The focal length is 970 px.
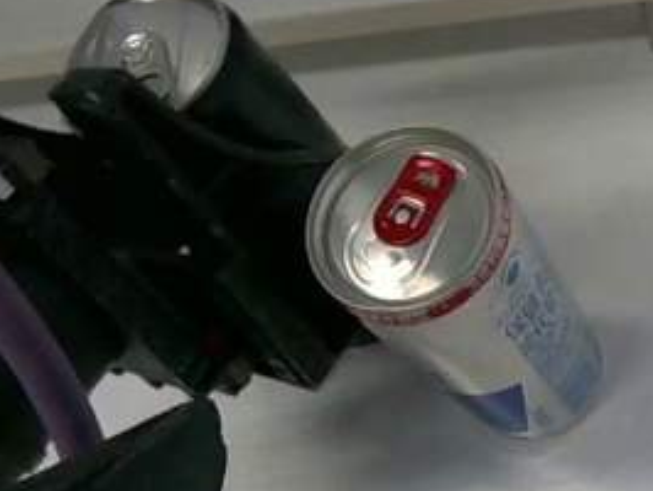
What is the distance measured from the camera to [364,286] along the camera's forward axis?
0.787ft

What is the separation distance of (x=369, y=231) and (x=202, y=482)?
109 mm

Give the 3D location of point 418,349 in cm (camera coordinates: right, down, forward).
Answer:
(2.4, 2.7, 25.2)

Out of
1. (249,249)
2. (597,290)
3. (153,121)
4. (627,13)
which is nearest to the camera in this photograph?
(153,121)

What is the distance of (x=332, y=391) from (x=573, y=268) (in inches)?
4.15

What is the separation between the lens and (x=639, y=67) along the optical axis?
38.1 centimetres

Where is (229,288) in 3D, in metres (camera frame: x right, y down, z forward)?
(-0.025, 0.012, 0.274)

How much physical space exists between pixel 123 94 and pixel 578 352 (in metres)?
0.153

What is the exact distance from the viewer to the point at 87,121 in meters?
0.255

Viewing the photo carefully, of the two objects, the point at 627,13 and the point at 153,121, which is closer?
the point at 153,121

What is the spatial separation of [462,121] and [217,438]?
276mm

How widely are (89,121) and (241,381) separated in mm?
88

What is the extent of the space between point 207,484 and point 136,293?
127 millimetres

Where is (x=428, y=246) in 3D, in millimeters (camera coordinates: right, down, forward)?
(25, 0, 234)

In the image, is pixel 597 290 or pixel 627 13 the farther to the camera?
pixel 627 13

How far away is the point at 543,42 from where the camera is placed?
0.405m

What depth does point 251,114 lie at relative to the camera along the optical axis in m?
0.276

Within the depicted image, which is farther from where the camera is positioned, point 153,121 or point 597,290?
point 597,290

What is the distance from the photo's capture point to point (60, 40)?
0.431m

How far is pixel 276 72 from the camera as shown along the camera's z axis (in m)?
0.290

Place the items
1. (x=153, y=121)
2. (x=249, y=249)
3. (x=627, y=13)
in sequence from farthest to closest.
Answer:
(x=627, y=13) → (x=249, y=249) → (x=153, y=121)

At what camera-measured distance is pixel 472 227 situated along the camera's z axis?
0.763 feet

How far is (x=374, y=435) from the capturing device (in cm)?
36.7
